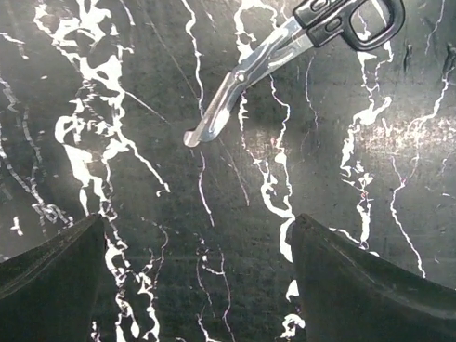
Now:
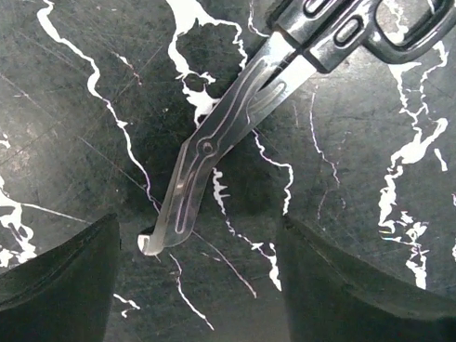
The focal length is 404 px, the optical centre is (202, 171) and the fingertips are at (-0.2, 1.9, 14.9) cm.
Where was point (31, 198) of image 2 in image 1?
[131, 89]
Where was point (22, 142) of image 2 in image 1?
[140, 52]
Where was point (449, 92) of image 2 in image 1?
[393, 80]
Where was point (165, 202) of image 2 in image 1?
[207, 110]
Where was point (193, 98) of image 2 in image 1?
[241, 47]
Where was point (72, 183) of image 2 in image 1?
[159, 85]
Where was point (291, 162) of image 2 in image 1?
[289, 103]
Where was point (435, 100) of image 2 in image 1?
[384, 83]
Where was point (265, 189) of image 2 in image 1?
[270, 119]
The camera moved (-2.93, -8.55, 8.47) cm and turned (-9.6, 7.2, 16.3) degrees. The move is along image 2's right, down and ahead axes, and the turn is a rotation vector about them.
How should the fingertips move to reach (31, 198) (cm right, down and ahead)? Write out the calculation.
Same point in image 1: (131, 89)
Lens distortion: small
Without the rotation = (131, 89) rotated by (9.6, -7.2, -16.3) degrees = (41, 45)
Parallax in y = 45 - 198 = -153 px
Pixels from centre = 45 - 171 = -126 px
Depth = (focal length × move down - pixels from centre × move ahead) / parallax = (404 × (-8.55) - (-126) × 8.47) / (-153) = (-3454.2 - (-1067.22)) / (-153) = -2386.98 / (-153) = 15.6 cm
Right of the camera = (x - centre x) × depth / focal length = (31 - 202) × 15.6 / 404 = -6.6 cm
Down from the camera = (y - centre y) × depth / focal length = (198 - 171) × 15.6 / 404 = 1.0 cm
From the fingertips = (right, down, depth) - fingertips = (-6.6, 1.0, 15.6) - (-0.2, 1.9, 14.9) = (-6.4, -0.9, 0.7) cm
Between the fingers? no
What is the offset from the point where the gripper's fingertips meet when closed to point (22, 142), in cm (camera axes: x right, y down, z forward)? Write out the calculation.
Same point in image 1: (140, 52)
Lens distortion: small
Without the rotation = (140, 52) rotated by (9.6, -7.2, -16.3) degrees = (37, 2)
Parallax in y = 2 - 142 = -140 px
Pixels from centre = 2 - 171 = -169 px
Depth = (focal length × move down - pixels from centre × move ahead) / parallax = (404 × (-8.55) - (-169) × 8.47) / (-140) = (-3454.2 - (-1431.43)) / (-140) = -2022.77 / (-140) = 14.4 cm
Right of the camera = (x - centre x) × depth / focal length = (22 - 202) × 14.4 / 404 = -6.4 cm
Down from the camera = (y - centre y) × depth / focal length = (142 - 171) × 14.4 / 404 = -1.0 cm
From the fingertips = (right, down, depth) - fingertips = (-6.4, -1.0, 14.4) - (-0.2, 1.9, 14.9) = (-6.2, -2.9, -0.5) cm
Between the fingers? no
